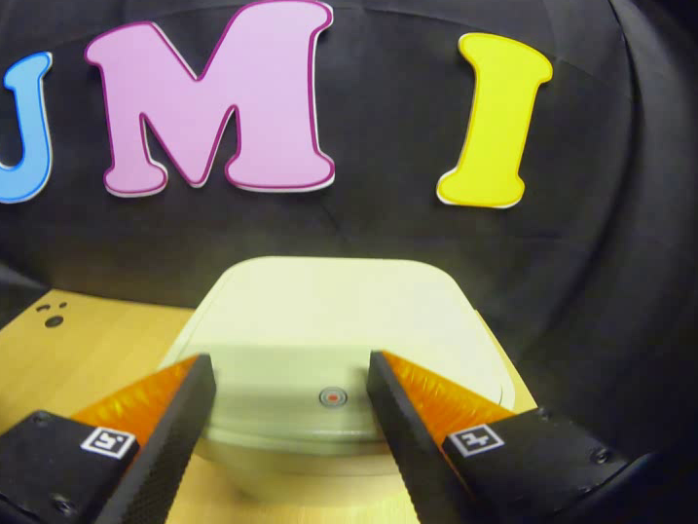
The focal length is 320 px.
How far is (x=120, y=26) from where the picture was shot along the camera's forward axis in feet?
0.67

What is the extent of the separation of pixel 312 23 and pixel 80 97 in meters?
0.34

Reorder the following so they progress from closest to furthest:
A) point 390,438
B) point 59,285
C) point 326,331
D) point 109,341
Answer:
point 390,438
point 326,331
point 109,341
point 59,285

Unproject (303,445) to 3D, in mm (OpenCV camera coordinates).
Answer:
(-16, 97, 121)

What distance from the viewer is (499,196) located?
437mm

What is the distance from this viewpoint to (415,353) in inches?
6.88

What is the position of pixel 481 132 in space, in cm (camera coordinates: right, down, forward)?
(19.0, -19.0, 36.6)

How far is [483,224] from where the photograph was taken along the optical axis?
18.63 inches

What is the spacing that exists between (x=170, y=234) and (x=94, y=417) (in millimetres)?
436

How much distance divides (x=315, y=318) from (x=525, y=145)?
41.1 cm

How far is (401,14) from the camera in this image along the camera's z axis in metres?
0.26

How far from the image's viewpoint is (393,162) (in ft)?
1.29

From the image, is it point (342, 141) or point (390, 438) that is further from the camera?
point (342, 141)

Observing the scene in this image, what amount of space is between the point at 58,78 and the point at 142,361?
56.8cm

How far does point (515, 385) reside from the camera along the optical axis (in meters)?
0.42

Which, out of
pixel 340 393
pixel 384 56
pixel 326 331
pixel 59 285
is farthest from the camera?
pixel 59 285

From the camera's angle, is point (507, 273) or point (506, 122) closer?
point (506, 122)

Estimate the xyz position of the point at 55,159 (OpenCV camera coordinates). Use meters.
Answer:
(-0.457, -0.179, 0.300)

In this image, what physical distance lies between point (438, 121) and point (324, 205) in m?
0.21

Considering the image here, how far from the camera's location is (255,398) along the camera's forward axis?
138mm

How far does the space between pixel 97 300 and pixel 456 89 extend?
891 mm

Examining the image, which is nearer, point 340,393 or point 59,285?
point 340,393

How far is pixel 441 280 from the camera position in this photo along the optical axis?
0.26 meters
